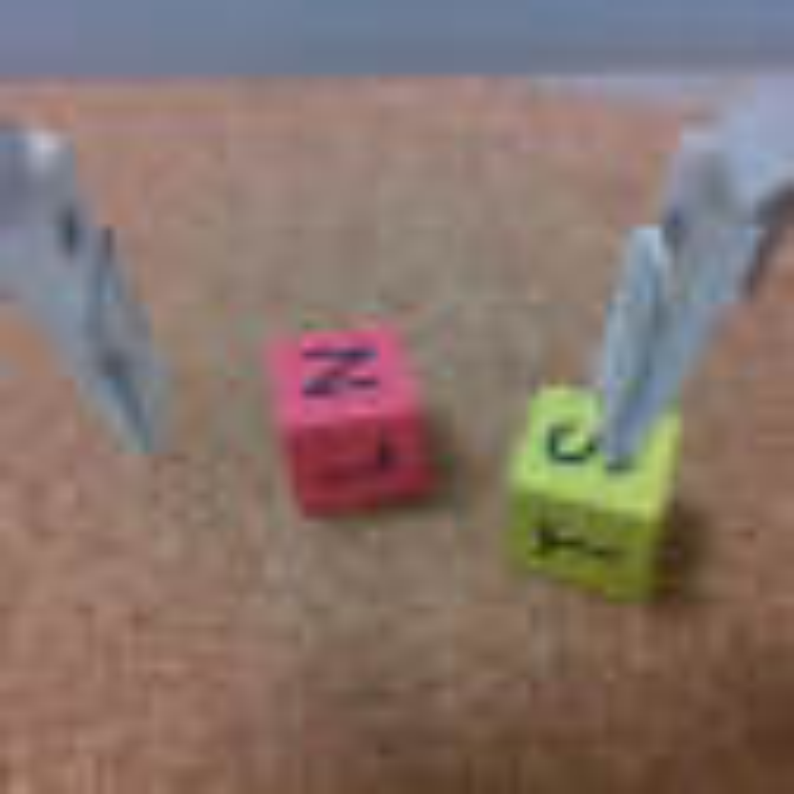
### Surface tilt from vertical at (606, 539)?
2°

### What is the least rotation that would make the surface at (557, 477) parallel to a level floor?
2°

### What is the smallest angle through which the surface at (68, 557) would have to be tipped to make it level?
0°

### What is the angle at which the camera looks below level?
47°

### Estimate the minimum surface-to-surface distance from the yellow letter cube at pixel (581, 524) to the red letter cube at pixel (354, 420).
0.9 in

